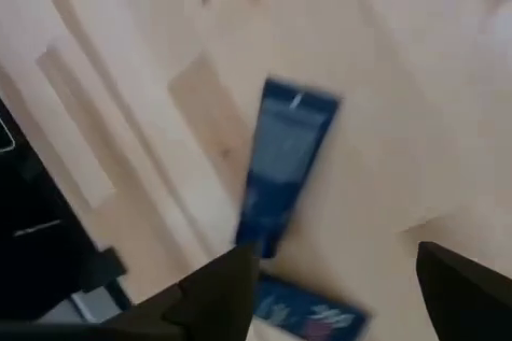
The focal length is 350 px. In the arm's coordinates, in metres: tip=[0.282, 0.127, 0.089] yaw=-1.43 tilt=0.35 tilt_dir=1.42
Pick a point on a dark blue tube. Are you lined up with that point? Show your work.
Dark blue tube: at (299, 109)
Where the gripper would land: (382, 183)
Gap right in the image ≈ -0.048 m
Gap up in the image ≈ 0.042 m
Image right, in the arm's axes = (cos(yaw), sin(yaw)) = (cos(-1.43), sin(-1.43)) = (0.140, -0.990)
Image up, in the arm's axes = (-sin(yaw), cos(yaw)) = (0.990, 0.140)
Move = gap right * image right + gap up * image up = -0.048 * (0.140, -0.990) + 0.042 * (0.990, 0.140) = (0.035, 0.053) m
New position = tip + move = (0.282, 0.127) + (0.035, 0.053) = (0.317, 0.180) m
Length of the move = sqrt(0.035^2 + 0.053^2) = 0.064 m
Lined up (within 0.02 m)? 0.064 >= 0.02, so no
